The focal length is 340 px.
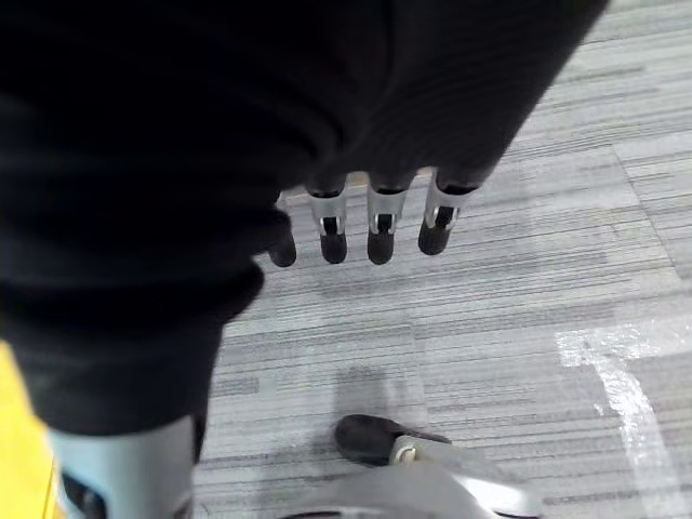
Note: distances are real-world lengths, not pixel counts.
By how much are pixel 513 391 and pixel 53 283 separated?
23.10 inches

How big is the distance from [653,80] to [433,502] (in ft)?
2.917

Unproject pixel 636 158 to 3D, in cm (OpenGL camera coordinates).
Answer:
(54.8, 21.2, -60.3)

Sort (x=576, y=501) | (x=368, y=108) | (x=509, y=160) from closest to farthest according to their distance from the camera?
(x=368, y=108) → (x=576, y=501) → (x=509, y=160)

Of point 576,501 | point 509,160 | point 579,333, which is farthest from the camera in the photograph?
point 509,160

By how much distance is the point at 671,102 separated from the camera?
0.622 metres

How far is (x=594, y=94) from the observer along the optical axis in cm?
66.3

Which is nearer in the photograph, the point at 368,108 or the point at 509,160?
the point at 368,108

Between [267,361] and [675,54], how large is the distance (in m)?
0.997

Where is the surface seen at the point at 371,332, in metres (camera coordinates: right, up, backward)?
(0.073, -0.096, -0.588)

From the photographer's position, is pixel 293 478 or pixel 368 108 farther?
pixel 293 478

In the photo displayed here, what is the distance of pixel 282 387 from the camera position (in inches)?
23.11

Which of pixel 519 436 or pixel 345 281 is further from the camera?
pixel 345 281

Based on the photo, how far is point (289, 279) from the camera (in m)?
0.652

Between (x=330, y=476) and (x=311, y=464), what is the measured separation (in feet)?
0.109

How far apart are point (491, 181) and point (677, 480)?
20.49 inches

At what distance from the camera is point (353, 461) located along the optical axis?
1.684ft

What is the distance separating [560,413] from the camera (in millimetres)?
490

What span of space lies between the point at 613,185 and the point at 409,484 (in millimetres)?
665

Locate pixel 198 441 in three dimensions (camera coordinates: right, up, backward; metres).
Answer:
(-0.026, -0.033, -0.068)

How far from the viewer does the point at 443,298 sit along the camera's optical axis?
0.582 m

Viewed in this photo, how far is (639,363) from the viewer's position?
0.492m

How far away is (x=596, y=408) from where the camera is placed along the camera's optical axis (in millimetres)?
483
